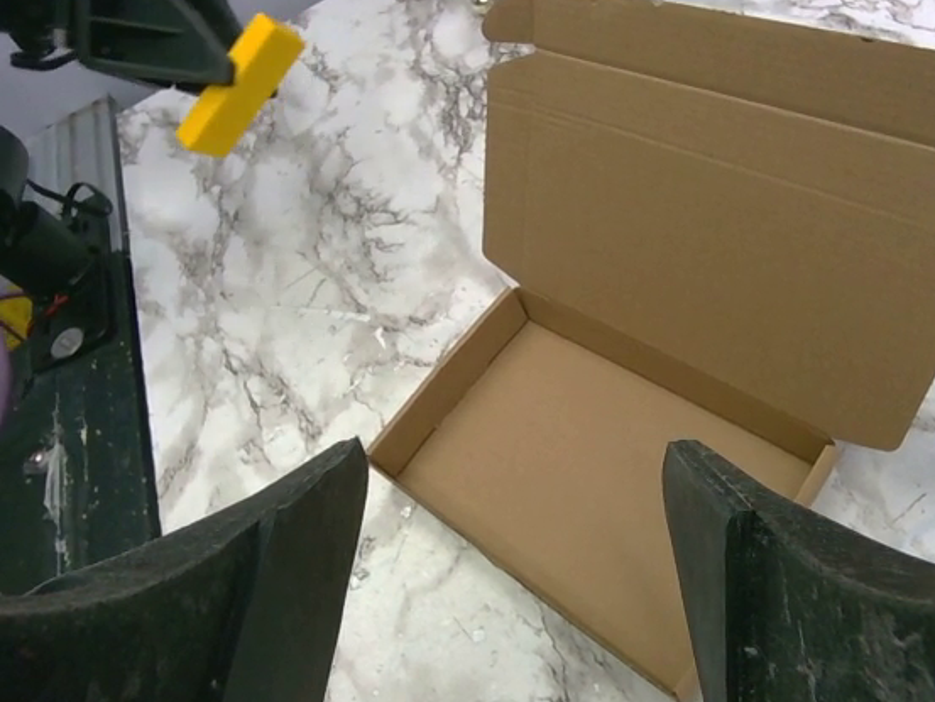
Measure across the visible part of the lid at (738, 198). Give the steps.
True size ≈ 15.5 cm
Edges: (707, 373), (771, 20)
Size in pixels = √((771 − 707)² + (373 − 20)²) = 359 px
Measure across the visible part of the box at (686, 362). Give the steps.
True size ≈ 27.1 cm
Edges: (611, 648), (776, 22)
Size in pixels = √((776 − 611)² + (648 − 22)²) = 647 px
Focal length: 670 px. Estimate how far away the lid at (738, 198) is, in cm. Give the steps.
Distance = focal length × true size / size in pixels = 670 × 15.5 / 359 = 28.9 cm
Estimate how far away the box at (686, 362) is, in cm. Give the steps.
Distance = focal length × true size / size in pixels = 670 × 27.1 / 647 = 28.1 cm
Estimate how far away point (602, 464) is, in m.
0.357
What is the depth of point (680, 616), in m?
0.307
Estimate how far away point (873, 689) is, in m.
0.060
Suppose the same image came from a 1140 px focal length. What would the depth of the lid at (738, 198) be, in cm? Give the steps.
Distance = focal length × true size / size in pixels = 1140 × 15.5 / 359 = 49.2 cm
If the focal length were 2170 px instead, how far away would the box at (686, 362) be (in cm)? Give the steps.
Distance = focal length × true size / size in pixels = 2170 × 27.1 / 647 = 90.9 cm
